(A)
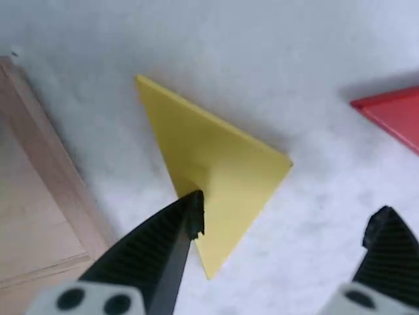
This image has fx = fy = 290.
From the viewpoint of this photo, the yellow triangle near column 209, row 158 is 0.12 metres away.
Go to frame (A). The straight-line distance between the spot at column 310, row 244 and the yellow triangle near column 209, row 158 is 0.07 metres.
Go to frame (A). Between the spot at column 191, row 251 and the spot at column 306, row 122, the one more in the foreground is the spot at column 306, row 122.
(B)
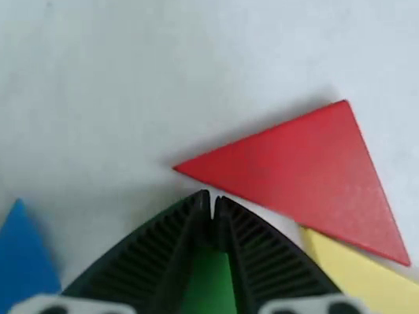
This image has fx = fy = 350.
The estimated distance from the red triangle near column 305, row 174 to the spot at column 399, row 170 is 0.04 metres.
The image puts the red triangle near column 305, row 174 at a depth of 0.12 metres.
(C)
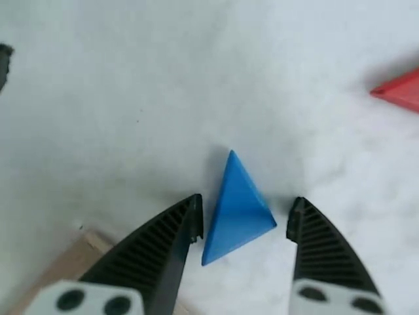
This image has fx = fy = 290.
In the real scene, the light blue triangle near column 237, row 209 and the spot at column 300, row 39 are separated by 0.07 metres, point to point.
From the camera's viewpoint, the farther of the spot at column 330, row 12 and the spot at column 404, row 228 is the spot at column 404, row 228.
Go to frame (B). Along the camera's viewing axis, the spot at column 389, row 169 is 0.13 metres out.
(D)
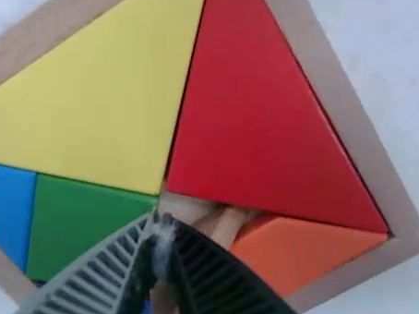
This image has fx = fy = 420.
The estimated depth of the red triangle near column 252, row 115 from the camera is 0.12 metres.
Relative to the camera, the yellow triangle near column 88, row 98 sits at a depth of 0.11 metres.
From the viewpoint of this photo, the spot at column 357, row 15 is 0.12 metres away.
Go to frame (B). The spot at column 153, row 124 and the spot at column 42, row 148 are 0.04 metres apart.
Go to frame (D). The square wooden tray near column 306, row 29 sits 0.11 metres from the camera.
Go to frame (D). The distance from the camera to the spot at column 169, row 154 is 0.12 metres.
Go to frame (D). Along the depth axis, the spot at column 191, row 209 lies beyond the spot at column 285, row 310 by 0.04 metres.
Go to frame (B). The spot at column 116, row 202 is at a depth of 0.12 metres.
